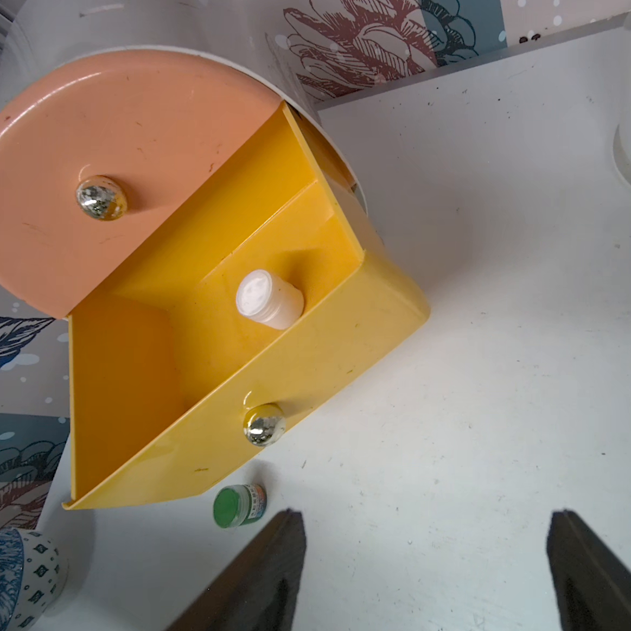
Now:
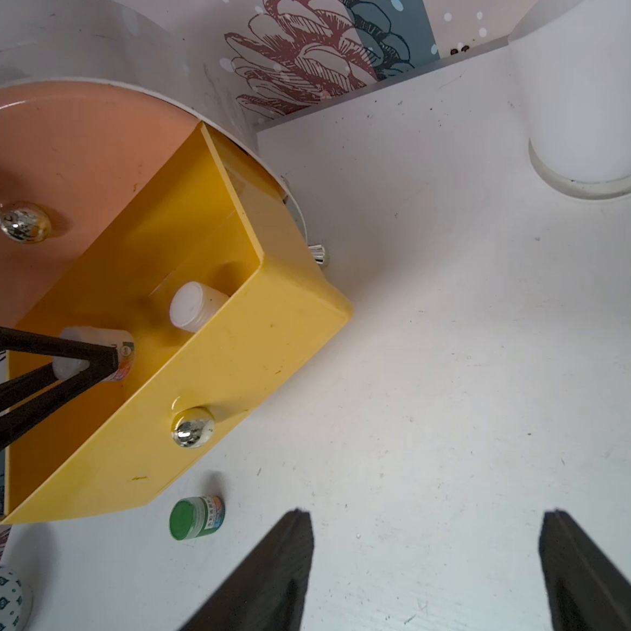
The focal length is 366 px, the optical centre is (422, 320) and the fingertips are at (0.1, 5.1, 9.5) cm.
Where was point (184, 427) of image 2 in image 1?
[257, 424]
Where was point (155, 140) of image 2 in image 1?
[237, 118]
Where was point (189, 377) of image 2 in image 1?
[268, 373]
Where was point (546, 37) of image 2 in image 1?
out of view
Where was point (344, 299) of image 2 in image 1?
[425, 300]
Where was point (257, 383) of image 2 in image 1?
[329, 382]
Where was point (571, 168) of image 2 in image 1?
out of view
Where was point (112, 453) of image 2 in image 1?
[181, 446]
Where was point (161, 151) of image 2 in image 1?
[242, 130]
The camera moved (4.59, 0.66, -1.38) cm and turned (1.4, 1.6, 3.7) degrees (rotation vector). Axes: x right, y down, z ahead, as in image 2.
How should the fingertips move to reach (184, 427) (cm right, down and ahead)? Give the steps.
Same point in image 1: (257, 424)
Lens distortion: small
Corrected for the turn = (257, 424) rotated by (-1.4, -1.6, -3.7) degrees = (251, 446)
Disparity in x = 251 − 184 = 67 px
Pixels from centre = 251 − 422 = -171 px
Depth = (focal length × move right − pixels from centre × move ahead) ÷ disparity = (366 × 4.59 − (-171) × (-1.38)) ÷ 67 = (1679.94 − 235.98) ÷ 67 = 1443.96 ÷ 67 = 21.6 cm
Right of the camera ≈ -14.1 cm
Down from the camera ≈ 5.9 cm
Offset = (right, down, depth) − fingertips = (-14.1, 5.9, 21.6) − (0.1, 5.1, 9.5) = (-14.2, 0.8, 12.1) cm
Between the fingers? no
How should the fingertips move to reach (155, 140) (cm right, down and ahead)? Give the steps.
Same point in image 1: (237, 118)
Lens distortion: small
Corrected for the turn = (237, 118) rotated by (-1.4, -1.6, -3.7) degrees = (214, 139)
Disparity in x = 214 − 155 = 59 px
Pixels from centre = 214 − 422 = -208 px
Depth = (focal length × move right − pixels from centre × move ahead) ÷ disparity = (366 × 4.59 − (-208) × (-1.38)) ÷ 59 = (1679.94 − 287.04) ÷ 59 = 1392.9 ÷ 59 = 23.6 cm
Right of the camera ≈ -17.3 cm
Down from the camera ≈ -10.9 cm
Offset = (right, down, depth) − fingertips = (-17.3, -10.9, 23.6) − (0.1, 5.1, 9.5) = (-17.4, -16.0, 14.1) cm
Between the fingers? no
